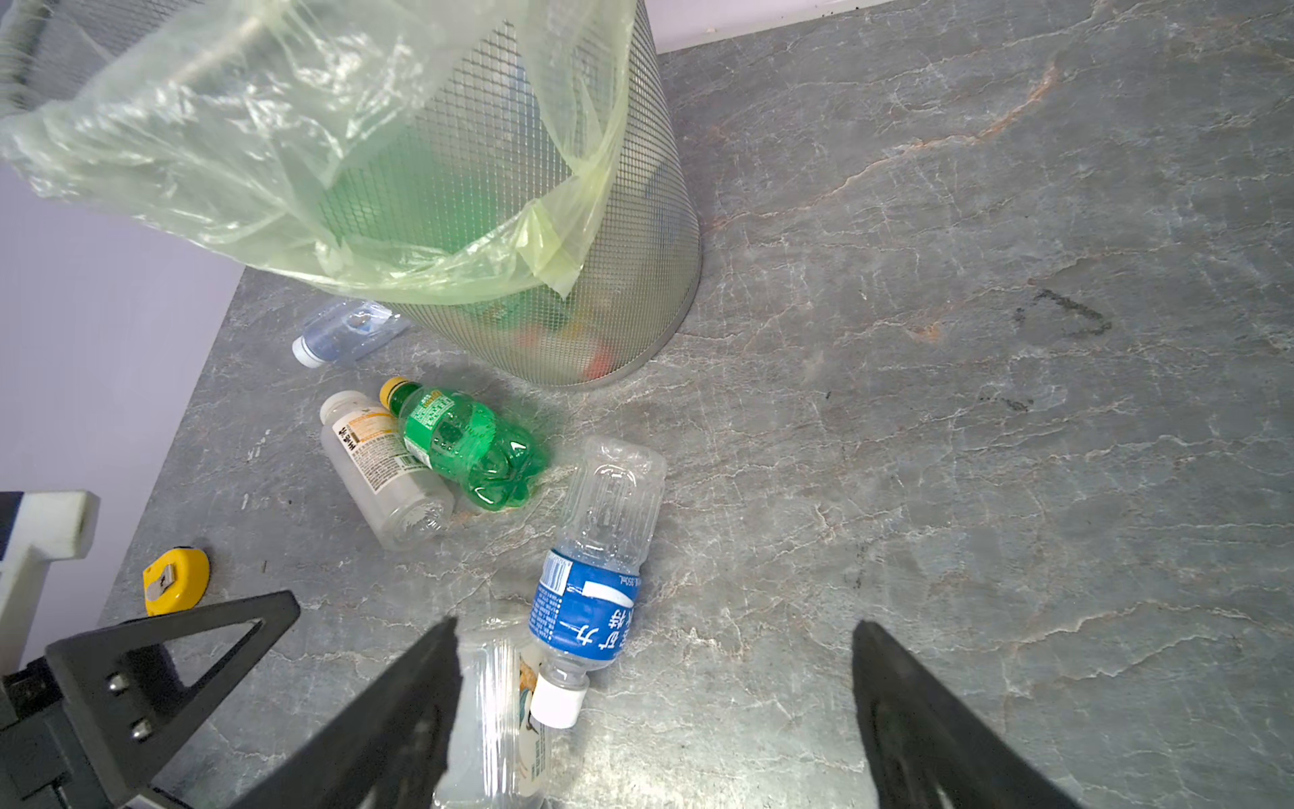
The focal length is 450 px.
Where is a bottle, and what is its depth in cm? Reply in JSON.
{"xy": [581, 613], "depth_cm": 26.5}
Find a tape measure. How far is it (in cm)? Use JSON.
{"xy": [177, 577], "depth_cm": 43.7}
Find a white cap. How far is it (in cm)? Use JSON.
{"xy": [555, 703], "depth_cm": 26.8}
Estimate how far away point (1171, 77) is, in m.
0.313
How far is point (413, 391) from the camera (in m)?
0.391
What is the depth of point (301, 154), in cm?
11.5
